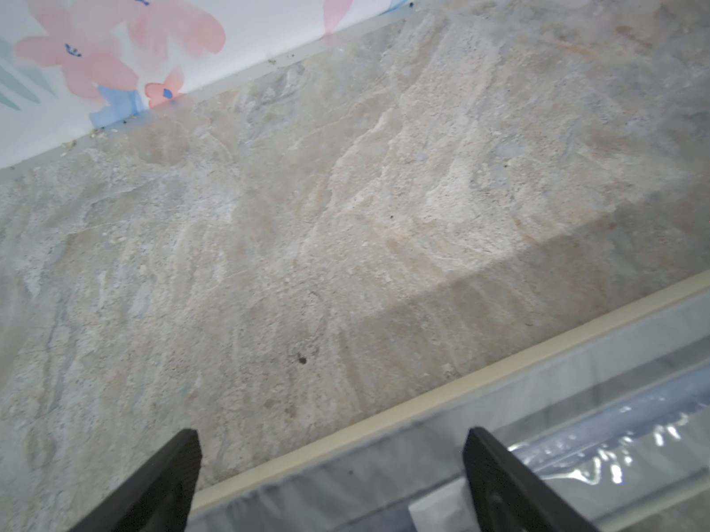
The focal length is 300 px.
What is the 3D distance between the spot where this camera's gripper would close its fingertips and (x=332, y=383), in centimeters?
7.4

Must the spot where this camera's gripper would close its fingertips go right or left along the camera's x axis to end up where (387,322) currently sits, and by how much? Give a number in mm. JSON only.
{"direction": "right", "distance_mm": 25}

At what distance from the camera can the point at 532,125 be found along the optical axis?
0.224m

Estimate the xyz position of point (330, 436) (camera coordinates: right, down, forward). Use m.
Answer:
(-0.014, 0.086, 0.158)

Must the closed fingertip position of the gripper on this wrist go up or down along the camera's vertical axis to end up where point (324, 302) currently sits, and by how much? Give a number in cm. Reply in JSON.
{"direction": "up", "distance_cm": 3.0}

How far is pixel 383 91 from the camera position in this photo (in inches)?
9.47

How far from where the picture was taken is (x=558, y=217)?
0.199 m

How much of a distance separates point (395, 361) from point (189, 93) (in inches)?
10.73

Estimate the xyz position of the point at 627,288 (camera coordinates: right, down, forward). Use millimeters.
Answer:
(155, 12, 183)

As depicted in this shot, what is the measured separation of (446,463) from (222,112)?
0.276 m

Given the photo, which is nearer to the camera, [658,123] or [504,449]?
[504,449]

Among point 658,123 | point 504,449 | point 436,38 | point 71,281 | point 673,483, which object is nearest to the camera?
point 504,449

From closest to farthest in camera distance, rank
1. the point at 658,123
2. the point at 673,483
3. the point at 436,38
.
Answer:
the point at 673,483 → the point at 658,123 → the point at 436,38

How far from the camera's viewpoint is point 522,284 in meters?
0.185

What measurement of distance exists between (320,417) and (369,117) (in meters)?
0.200

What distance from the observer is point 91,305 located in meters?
0.186

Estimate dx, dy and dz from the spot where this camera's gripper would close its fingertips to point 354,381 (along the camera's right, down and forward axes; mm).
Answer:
(6, 9, 73)

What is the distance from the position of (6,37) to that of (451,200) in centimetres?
32.5

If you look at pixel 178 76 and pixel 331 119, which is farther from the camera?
pixel 178 76

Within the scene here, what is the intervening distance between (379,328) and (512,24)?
265 millimetres

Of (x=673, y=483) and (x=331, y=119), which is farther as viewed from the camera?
(x=331, y=119)

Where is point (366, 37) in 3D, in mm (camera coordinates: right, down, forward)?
(9, -186, 263)

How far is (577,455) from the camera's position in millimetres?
153

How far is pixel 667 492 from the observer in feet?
0.489

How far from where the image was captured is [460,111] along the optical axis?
23.0 cm

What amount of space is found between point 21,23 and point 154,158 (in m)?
0.111

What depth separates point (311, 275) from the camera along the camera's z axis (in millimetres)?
189
